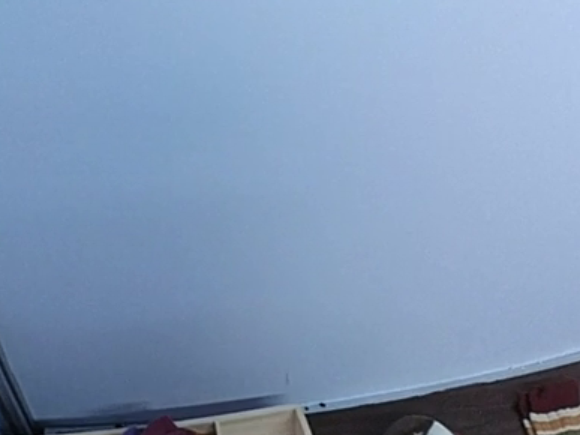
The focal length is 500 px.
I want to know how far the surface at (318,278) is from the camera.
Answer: I'd say 48.0 cm.
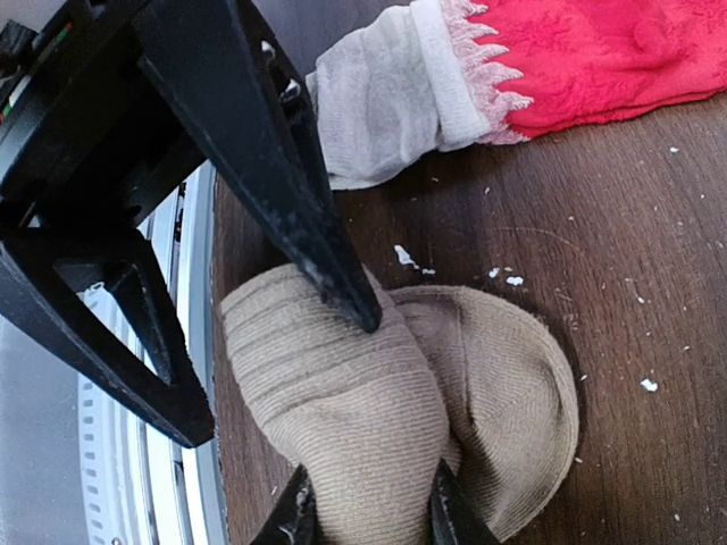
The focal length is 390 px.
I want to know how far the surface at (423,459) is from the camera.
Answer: I'd say 7.2 cm.
